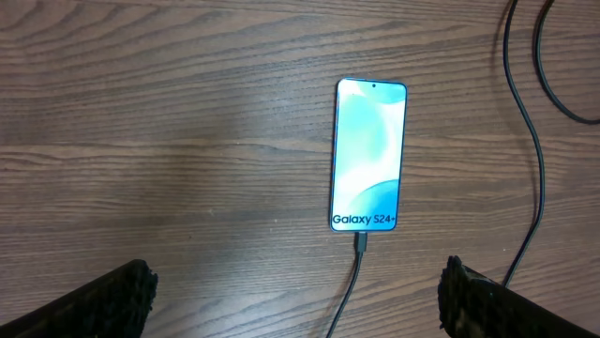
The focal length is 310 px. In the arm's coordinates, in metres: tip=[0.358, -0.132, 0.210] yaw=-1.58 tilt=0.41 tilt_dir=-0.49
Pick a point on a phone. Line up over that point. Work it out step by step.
Phone: pixel (371, 99)
Spot straight below the gripper: (256, 182)
Offset right in the image ≈ 0.115 m
Offset up in the image ≈ 0.085 m
Image right, in the arm's axes = (cos(yaw), sin(yaw)) = (cos(-1.58), sin(-1.58)) = (-0.009, -1.000)
Image up, in the arm's axes = (-sin(yaw), cos(yaw)) = (1.000, -0.009)
Move = offset right · image right + offset up · image up = 0.115 · (-0.009, -1.000) + 0.085 · (1.000, -0.009) = (0.084, -0.116) m
Target = tip + move = (0.358, -0.132) + (0.084, -0.116) = (0.442, -0.248) m
Length of the move = √(0.084² + (-0.116)²) = 0.143 m
Already lined up (within 0.02 m)? 0.143 ≥ 0.02, so no
